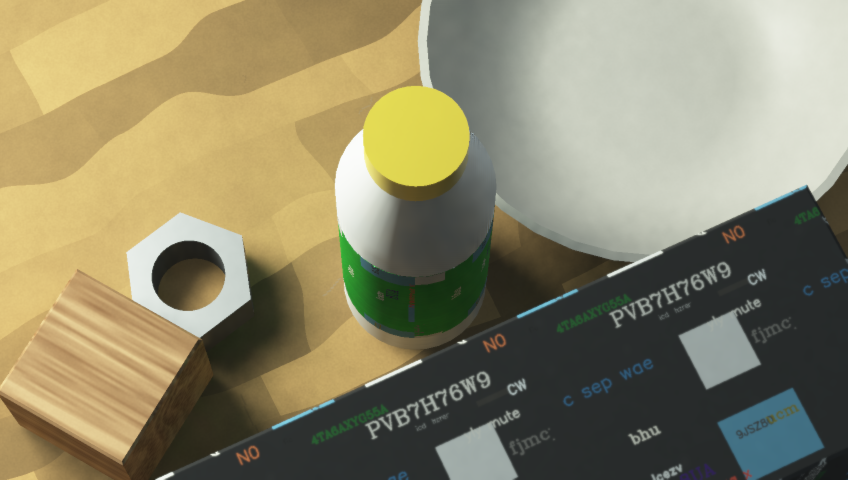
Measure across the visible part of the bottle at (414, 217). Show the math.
Actual span ~ 4.6 cm
Endpoints: (337, 211), (492, 224)
Apparent span = sqrt((492 - 337)**2 + (224 - 211)**2) = 156 px
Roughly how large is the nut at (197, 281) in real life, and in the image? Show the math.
Actual span ~ 4.2 cm
Endpoints: (158, 229), (234, 330)
Apparent span = sqrt((234 - 158)**2 + (330 - 229)**2) = 126 px
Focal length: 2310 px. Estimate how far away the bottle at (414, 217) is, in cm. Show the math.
Depth = focal length * actual span / apparent span = 2310 * 4.6 / 156 = 68.1 cm
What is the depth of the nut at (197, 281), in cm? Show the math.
Depth = focal length * actual span / apparent span = 2310 * 4.2 / 126 = 77.0 cm
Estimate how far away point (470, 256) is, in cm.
69.7
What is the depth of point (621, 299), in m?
0.48
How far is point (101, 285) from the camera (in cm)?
73.2
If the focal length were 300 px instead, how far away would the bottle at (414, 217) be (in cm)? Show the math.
Depth = focal length * actual span / apparent span = 300 * 4.6 / 156 = 8.8 cm
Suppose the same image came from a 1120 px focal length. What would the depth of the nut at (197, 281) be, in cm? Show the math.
Depth = focal length * actual span / apparent span = 1120 * 4.2 / 126 = 37.3 cm
